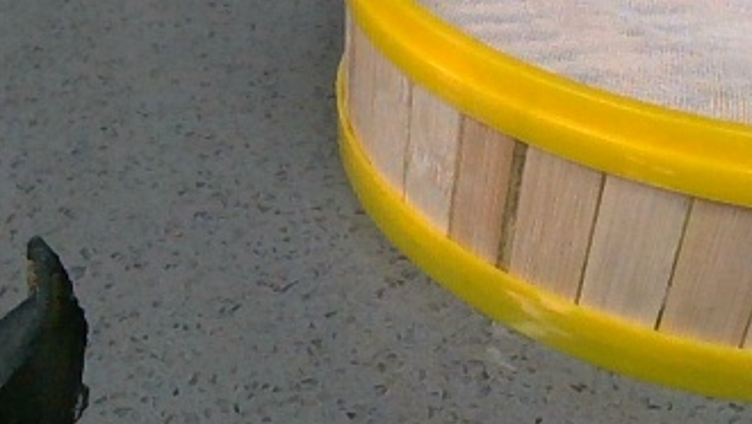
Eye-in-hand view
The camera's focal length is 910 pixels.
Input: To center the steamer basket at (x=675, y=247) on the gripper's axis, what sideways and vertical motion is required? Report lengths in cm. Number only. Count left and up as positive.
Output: -5.3, -4.6
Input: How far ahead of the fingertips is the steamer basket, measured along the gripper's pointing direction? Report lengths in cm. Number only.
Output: 7.1
